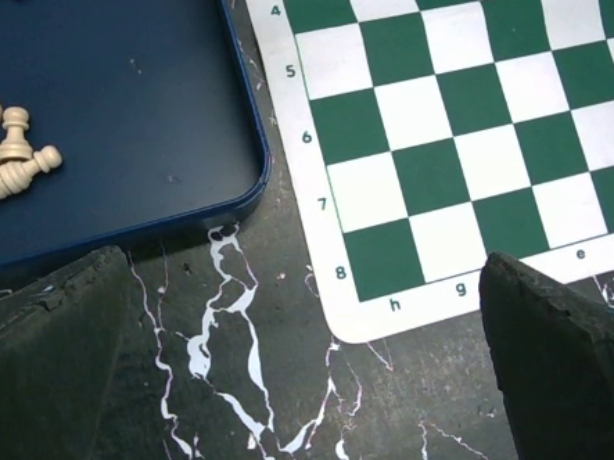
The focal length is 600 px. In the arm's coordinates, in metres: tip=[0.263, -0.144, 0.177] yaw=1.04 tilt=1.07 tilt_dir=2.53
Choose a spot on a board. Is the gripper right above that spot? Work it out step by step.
Board: at (549, 105)
Where the gripper would land: (262, 284)
Error right in the image ~ 0.162 m
Error up in the image ~ 0.101 m
Image right, in the arm's axes = (cos(yaw), sin(yaw)) = (cos(1.04), sin(1.04)) = (0.506, 0.862)
Image up, in the arm's axes = (-sin(yaw), cos(yaw)) = (-0.862, 0.506)
Move = error right * image right + error up * image up = 0.162 * (0.506, 0.862) + 0.101 * (-0.862, 0.506) = (-0.005, 0.191) m
New position = tip + move = (0.263, -0.144) + (-0.005, 0.191) = (0.258, 0.047) m
Distance to move = sqrt((-0.005)**2 + 0.191**2) = 0.191 m
Lined up (within 0.02 m)? 0.191 >= 0.02, so no
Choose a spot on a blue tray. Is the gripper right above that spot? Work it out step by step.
Blue tray: at (108, 53)
Where the gripper would land: (262, 284)
Error right in the image ~ -0.084 m
Error up in the image ~ 0.121 m
Image right, in the arm's axes = (cos(yaw), sin(yaw)) = (cos(1.04), sin(1.04)) = (0.506, 0.862)
Image up, in the arm's axes = (-sin(yaw), cos(yaw)) = (-0.862, 0.506)
Move = error right * image right + error up * image up = -0.084 * (0.506, 0.862) + 0.121 * (-0.862, 0.506) = (-0.147, -0.011) m
New position = tip + move = (0.263, -0.144) + (-0.147, -0.011) = (0.116, -0.155) m
Distance to move = sqrt((-0.147)**2 + (-0.011)**2) = 0.147 m
Lined up (within 0.02 m)? 0.147 >= 0.02, so no
